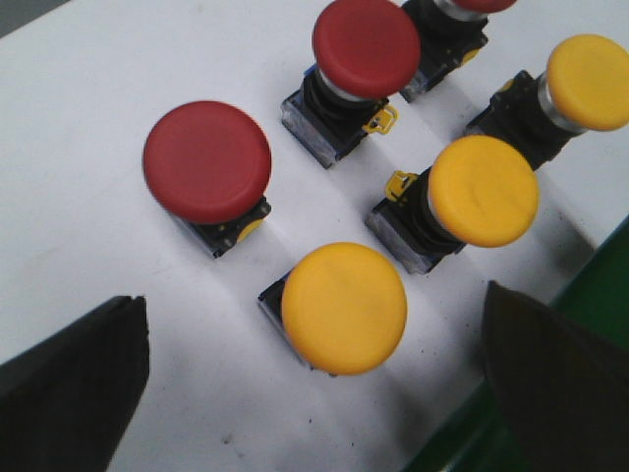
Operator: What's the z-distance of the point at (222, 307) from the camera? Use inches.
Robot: 8.2
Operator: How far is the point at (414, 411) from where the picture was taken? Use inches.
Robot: 8.4
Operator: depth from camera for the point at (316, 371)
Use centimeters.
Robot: 20.9
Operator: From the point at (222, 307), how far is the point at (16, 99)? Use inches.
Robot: 5.0
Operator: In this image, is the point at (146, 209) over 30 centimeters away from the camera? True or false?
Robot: False
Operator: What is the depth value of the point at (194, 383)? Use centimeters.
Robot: 19.9
